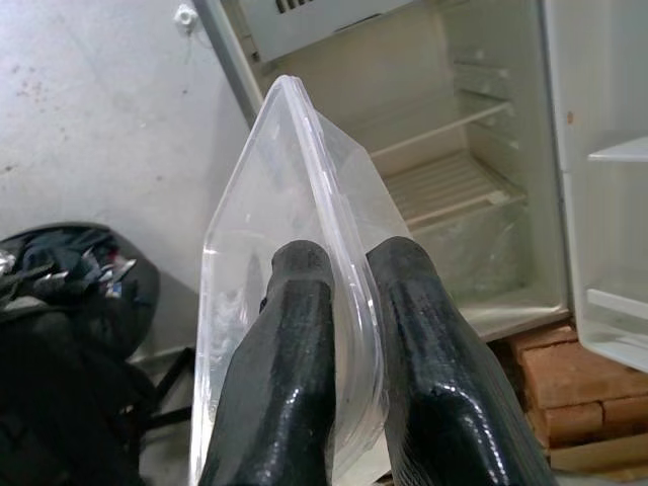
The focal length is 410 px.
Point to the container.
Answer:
(238, 263)

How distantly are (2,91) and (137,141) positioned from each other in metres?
0.328

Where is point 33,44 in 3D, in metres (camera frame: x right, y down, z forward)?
(-0.675, -0.450, 0.945)

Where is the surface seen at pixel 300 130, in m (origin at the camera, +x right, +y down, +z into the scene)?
(-0.008, -0.034, 0.128)

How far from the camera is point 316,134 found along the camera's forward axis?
0.126m

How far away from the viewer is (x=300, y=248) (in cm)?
8.7

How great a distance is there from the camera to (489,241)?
0.799 metres

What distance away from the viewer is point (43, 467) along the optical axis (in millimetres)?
821

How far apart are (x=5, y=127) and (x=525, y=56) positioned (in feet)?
3.924

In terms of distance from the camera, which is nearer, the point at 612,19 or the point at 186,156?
the point at 612,19

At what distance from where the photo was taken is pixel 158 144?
3.451 ft

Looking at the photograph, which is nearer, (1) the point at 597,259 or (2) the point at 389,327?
(2) the point at 389,327

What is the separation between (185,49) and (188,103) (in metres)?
0.123

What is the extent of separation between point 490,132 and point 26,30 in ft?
3.439

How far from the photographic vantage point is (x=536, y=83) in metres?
0.577

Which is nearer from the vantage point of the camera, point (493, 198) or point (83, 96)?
point (493, 198)

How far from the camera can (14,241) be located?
103.8 centimetres

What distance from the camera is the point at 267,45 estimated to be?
0.608m
